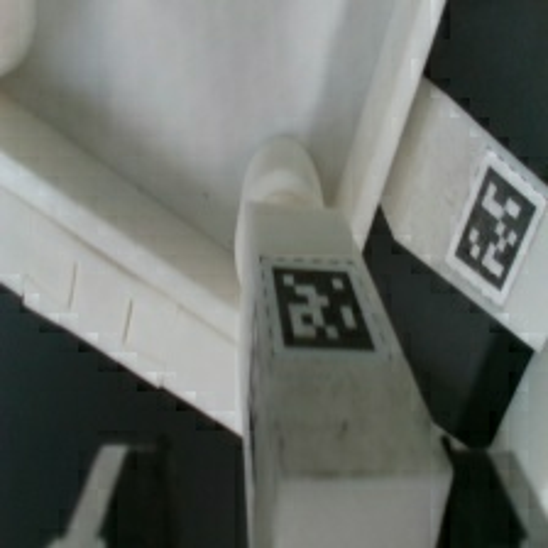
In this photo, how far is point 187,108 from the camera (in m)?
0.148

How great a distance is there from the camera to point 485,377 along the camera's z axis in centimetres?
18.1

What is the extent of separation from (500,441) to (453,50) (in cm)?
10.9

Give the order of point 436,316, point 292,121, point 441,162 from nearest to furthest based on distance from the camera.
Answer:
point 441,162
point 292,121
point 436,316

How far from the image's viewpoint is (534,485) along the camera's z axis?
0.165 meters

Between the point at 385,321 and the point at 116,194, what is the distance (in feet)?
0.340

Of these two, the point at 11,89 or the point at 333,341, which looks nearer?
the point at 333,341

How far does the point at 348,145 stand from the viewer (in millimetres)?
152

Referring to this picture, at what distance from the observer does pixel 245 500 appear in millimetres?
197

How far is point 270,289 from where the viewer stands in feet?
0.298

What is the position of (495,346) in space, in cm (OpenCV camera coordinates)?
(9.9, 2.0, 17.7)

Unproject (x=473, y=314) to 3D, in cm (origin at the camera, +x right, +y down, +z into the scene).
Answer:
(8.7, 1.1, 17.3)

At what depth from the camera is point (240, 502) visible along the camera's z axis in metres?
0.197

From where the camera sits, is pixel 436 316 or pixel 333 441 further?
pixel 436 316

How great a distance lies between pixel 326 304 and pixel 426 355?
0.106 metres

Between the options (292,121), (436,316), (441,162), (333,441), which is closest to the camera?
(333,441)

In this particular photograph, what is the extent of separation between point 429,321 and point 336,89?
0.074 m

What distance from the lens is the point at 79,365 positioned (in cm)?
17.6

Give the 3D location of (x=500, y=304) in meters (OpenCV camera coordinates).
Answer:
(0.080, 0.007, 0.140)

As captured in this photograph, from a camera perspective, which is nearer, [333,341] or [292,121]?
[333,341]

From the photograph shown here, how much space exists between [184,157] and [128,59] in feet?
0.092

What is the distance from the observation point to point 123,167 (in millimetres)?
153

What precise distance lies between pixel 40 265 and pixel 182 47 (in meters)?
0.066
